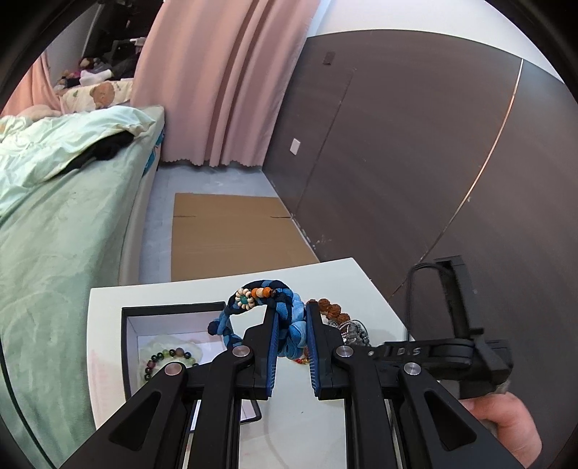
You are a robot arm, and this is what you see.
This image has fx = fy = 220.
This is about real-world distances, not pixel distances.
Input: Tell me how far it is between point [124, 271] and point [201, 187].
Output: 97.6 cm
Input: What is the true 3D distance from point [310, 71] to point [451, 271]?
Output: 145.4 cm
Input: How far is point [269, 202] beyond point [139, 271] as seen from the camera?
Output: 65.7 cm
